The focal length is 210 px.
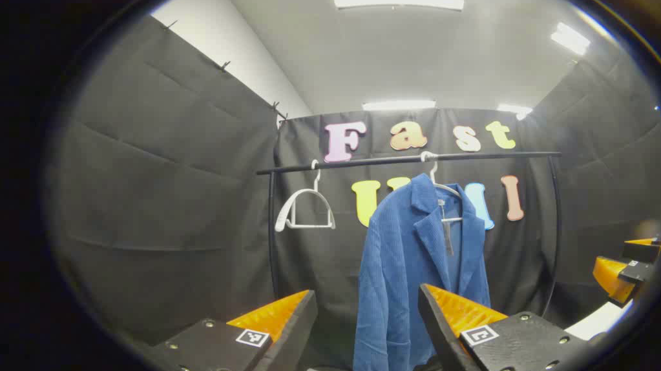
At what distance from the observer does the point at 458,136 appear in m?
1.119

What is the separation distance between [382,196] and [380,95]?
2309 millimetres

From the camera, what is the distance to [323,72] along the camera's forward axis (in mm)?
2322

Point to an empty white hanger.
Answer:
(305, 207)

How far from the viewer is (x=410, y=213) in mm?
401

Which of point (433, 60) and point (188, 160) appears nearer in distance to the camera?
point (188, 160)

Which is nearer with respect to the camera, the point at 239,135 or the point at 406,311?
the point at 406,311

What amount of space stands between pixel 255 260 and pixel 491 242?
1.263 m

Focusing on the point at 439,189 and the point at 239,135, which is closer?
the point at 439,189

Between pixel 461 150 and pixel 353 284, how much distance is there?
1.081 m

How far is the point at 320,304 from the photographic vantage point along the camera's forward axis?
91.2cm

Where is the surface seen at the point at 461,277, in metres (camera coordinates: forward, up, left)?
(0.395, -0.269, -0.321)

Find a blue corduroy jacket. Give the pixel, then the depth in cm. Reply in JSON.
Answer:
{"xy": [415, 268], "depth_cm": 36.7}

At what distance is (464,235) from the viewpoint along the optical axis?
45.4 centimetres

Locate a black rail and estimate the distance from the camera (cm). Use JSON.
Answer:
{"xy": [413, 159], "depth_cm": 50.3}

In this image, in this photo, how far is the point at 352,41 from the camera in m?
1.737

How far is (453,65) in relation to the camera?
1.768m

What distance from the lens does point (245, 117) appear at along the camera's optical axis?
1189 mm

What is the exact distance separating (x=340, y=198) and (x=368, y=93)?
7.541 ft

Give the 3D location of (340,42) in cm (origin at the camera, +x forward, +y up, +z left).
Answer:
(175.8, 178.6, -3.9)
